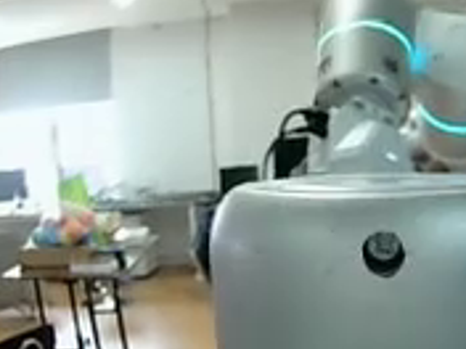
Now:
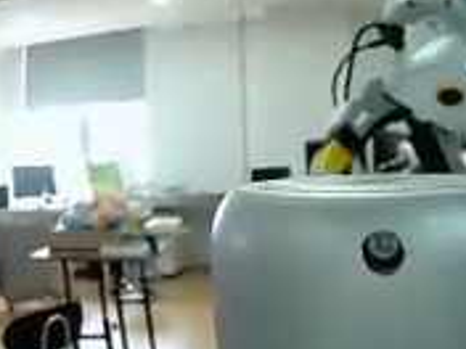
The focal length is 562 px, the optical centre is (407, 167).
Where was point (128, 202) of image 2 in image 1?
[96, 215]
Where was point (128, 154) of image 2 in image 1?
[97, 158]
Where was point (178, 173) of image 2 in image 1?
[148, 173]
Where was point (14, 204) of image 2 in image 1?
out of view
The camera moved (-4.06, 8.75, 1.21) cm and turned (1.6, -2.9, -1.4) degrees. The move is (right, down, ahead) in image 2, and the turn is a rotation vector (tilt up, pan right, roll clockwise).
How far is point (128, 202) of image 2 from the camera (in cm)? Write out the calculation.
Same point in image 1: (96, 215)
Lens distortion: too large to triangulate
Depth ≈ 204.0 cm
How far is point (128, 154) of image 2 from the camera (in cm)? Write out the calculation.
Same point in image 1: (97, 158)
Lens distortion: too large to triangulate
Depth ≈ 447.8 cm
